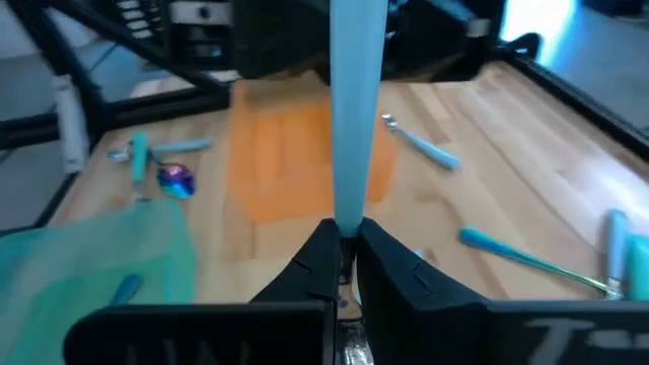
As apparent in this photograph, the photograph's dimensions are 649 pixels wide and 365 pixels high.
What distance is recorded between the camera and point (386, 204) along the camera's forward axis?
0.377m

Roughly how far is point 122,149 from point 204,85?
0.167 metres

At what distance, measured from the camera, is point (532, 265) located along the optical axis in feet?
0.984

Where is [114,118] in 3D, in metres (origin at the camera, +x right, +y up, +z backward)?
(-0.361, 0.109, -0.565)

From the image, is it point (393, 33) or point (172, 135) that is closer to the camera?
point (393, 33)

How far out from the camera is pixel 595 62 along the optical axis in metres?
2.228

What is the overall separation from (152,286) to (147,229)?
60 mm

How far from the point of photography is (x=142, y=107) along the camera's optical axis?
58.1 cm

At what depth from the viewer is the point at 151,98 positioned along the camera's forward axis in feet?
1.917

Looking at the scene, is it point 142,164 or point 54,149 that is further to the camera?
point 54,149

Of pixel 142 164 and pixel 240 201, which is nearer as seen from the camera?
pixel 240 201

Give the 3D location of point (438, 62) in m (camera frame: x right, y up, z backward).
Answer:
(0.045, 0.047, -0.130)

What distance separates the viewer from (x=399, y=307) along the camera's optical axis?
65mm

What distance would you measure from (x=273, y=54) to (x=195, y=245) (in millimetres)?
277

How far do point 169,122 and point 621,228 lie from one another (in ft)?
2.060

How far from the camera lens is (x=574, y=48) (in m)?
2.418

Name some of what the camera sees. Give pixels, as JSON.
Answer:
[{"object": "pale-blue utensil", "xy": [357, 101]}]

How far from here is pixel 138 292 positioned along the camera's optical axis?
33.0cm
